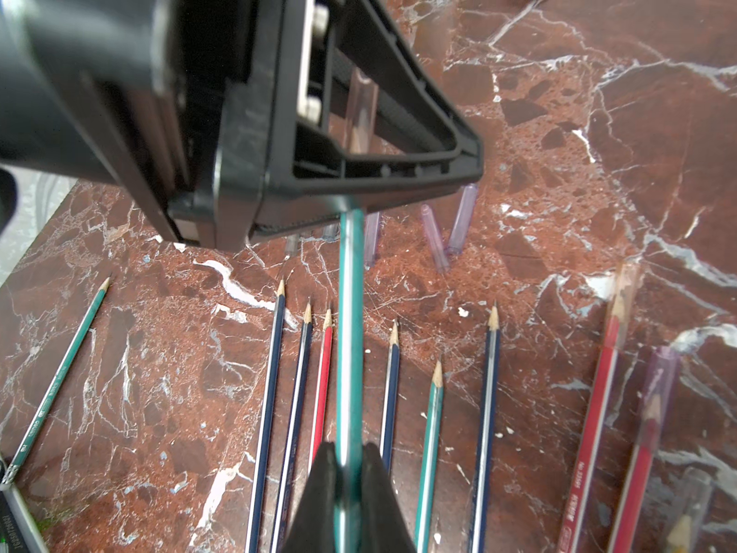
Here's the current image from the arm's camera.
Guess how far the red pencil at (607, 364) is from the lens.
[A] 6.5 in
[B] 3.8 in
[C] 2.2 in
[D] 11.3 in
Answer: [A] 6.5 in
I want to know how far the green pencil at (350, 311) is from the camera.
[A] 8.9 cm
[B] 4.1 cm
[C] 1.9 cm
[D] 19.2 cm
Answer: [A] 8.9 cm
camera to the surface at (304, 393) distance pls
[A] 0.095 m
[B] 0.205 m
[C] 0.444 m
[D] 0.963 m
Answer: [B] 0.205 m
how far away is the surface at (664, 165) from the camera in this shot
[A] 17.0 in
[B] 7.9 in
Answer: [B] 7.9 in
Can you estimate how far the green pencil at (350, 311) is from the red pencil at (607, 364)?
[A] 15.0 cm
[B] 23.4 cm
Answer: [A] 15.0 cm
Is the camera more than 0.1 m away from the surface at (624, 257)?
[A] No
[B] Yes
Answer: [B] Yes
